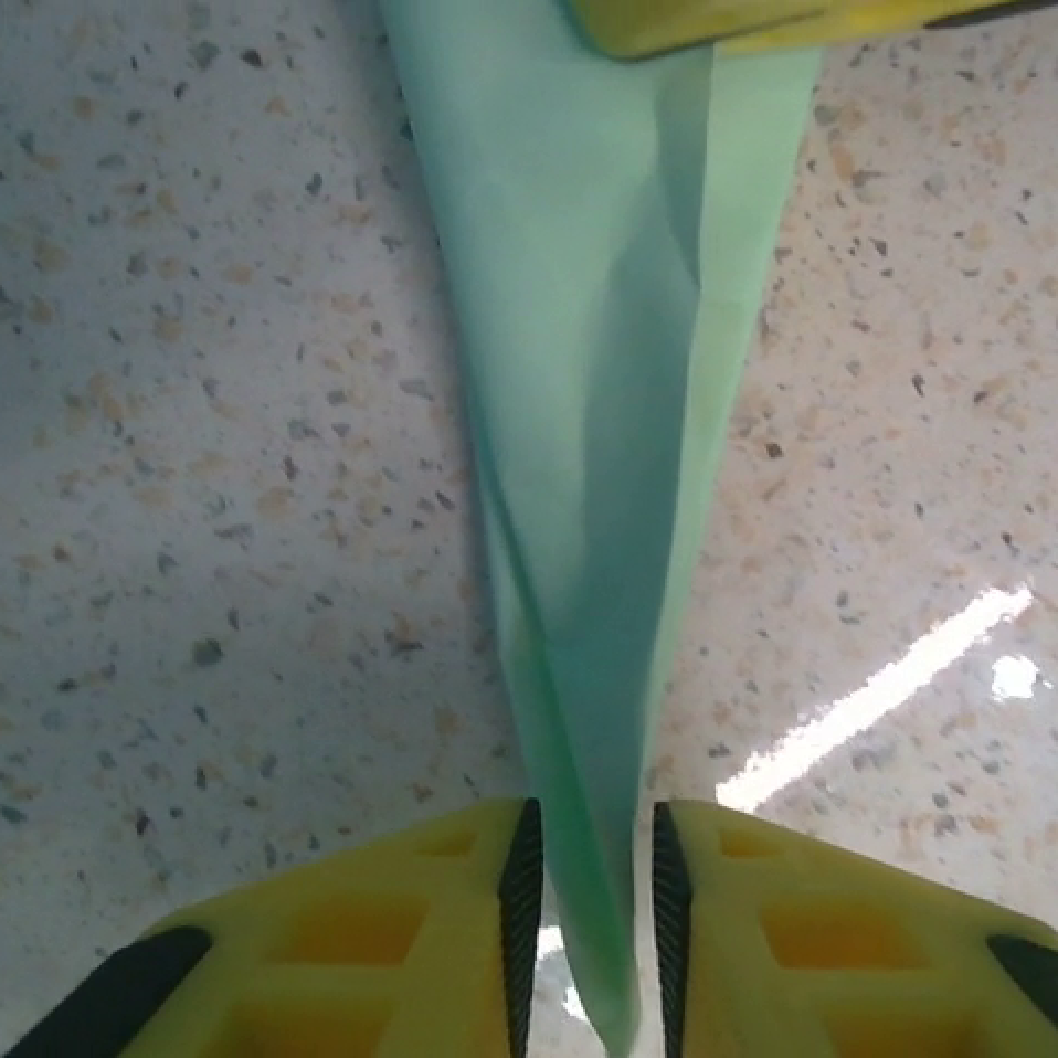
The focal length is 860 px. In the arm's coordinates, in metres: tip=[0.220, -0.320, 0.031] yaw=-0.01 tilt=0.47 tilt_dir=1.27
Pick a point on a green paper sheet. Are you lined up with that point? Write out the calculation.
Green paper sheet: at (608, 195)
Where the gripper would land: (577, 789)
Error right in the picture ≈ 0.002 m
Error up in the picture ≈ 0.074 m
Picture right, in the arm's axes = (cos(yaw), sin(yaw)) = (cos(-0.01), sin(-0.01)) = (1.000, -0.010)
Picture up, in the arm's axes = (-sin(yaw), cos(yaw)) = (0.010, 1.000)
Move = error right * picture right + error up * picture up = 0.002 * (1.000, -0.010) + 0.074 * (0.010, 1.000) = (0.003, 0.074) m
Goal = tip + move = (0.220, -0.320) + (0.003, 0.074) = (0.223, -0.246) m
Distance to move = sqrt(0.003^2 + 0.074^2) = 0.074 m
Lined up (within 0.02 m)? 0.074 >= 0.02, so no
